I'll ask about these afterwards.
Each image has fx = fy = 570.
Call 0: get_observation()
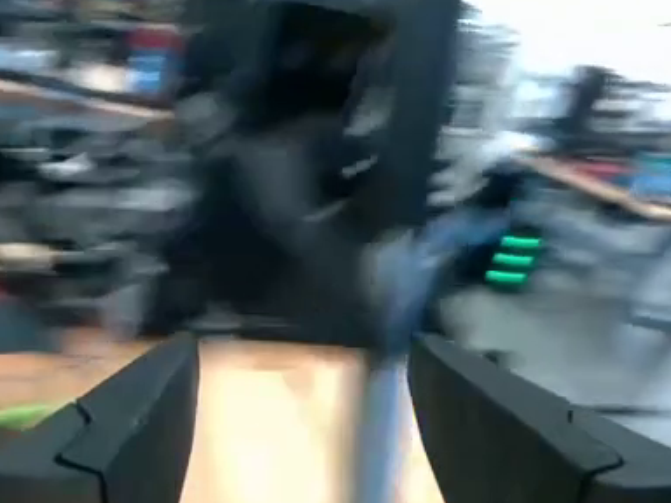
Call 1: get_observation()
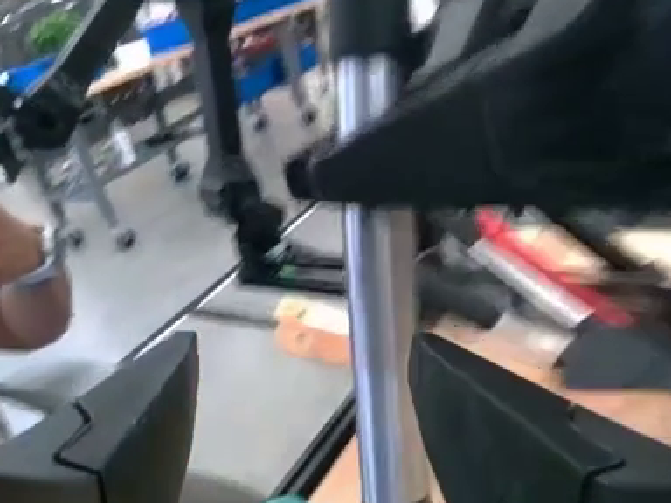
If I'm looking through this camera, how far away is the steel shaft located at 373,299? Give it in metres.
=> 0.13 m
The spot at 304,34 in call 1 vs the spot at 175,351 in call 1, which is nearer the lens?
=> the spot at 175,351 in call 1
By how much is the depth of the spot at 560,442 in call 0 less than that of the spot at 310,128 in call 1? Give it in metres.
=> 4.60 m
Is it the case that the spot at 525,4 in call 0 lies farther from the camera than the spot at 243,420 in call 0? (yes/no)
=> yes
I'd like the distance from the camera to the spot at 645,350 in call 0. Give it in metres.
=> 3.52 m
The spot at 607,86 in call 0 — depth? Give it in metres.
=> 3.45 m
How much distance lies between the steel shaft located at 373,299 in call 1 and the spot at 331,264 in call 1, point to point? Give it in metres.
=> 0.60 m
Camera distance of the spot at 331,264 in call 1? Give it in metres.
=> 0.73 m
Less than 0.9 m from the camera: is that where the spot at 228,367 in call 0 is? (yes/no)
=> yes
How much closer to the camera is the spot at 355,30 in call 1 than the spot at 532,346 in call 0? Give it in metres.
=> 2.97 m
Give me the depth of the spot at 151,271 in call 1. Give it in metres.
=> 3.00 m
